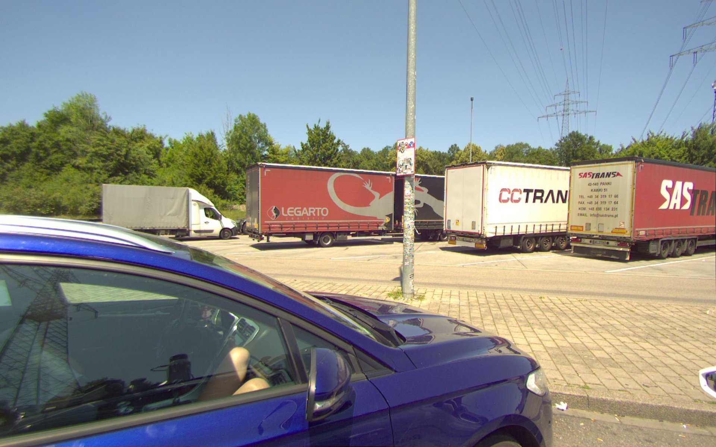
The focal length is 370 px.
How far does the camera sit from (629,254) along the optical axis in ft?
53.3

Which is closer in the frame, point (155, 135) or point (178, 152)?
point (178, 152)

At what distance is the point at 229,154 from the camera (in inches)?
1629

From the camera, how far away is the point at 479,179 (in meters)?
15.5

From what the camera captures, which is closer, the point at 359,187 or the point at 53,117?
the point at 359,187

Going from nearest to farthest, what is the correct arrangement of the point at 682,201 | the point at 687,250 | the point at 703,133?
the point at 682,201, the point at 687,250, the point at 703,133

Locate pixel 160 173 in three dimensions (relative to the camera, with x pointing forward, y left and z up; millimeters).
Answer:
(39606, 21576, 5499)

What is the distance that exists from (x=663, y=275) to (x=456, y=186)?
328 inches

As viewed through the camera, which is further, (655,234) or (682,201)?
(682,201)

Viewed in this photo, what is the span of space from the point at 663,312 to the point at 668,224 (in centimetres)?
1348

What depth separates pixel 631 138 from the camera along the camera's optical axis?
1574 inches

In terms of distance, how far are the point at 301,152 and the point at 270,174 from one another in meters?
29.8

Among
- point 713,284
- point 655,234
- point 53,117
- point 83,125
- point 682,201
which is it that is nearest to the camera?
point 713,284

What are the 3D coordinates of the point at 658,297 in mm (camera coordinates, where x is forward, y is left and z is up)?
(7471, -6063, -1394)

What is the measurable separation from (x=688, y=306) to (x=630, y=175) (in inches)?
395

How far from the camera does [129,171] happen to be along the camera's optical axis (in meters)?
36.6

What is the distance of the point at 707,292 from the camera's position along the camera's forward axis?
8032 millimetres

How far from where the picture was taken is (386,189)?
2095cm

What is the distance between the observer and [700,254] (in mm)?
16244

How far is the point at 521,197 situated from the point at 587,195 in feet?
8.57

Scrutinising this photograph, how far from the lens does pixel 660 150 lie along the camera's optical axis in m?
36.3

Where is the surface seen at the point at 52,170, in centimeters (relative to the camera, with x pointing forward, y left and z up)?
(3884, 3264, 564)

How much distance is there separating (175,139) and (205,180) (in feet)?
36.7
